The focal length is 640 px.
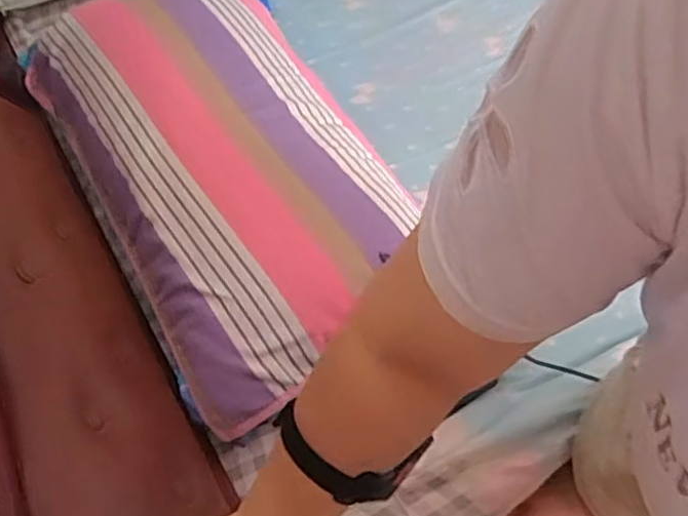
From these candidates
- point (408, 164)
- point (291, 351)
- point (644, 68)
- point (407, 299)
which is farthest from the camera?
point (408, 164)

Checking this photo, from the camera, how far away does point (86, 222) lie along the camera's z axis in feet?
2.67

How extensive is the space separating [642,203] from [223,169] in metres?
0.62

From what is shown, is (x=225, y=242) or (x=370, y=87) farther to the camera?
(x=370, y=87)

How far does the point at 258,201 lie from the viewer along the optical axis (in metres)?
0.78

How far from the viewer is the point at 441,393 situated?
0.39 m

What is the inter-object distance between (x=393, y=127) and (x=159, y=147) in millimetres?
372

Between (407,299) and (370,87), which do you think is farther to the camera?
(370,87)

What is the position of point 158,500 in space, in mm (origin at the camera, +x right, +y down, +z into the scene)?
(-164, 214, 553)

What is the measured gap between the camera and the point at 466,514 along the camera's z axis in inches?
28.46

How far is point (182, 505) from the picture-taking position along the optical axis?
22.76 inches

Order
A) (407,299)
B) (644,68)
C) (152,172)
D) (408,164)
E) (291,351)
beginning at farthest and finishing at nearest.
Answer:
1. (408,164)
2. (152,172)
3. (291,351)
4. (407,299)
5. (644,68)

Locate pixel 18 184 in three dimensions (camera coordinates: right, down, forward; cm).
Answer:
(-37.3, -8.5, 69.4)

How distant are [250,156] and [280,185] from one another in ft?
0.18

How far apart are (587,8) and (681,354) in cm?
13.2

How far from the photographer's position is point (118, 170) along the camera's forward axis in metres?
0.74

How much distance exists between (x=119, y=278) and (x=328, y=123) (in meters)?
0.34

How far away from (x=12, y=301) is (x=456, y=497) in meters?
0.51

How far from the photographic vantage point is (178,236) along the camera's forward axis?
70.9cm

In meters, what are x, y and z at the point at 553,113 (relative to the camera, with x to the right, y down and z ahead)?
(0.070, -0.049, 0.229)

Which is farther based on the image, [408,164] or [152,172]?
[408,164]

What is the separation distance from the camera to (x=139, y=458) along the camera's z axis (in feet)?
1.84

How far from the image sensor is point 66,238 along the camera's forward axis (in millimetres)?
697
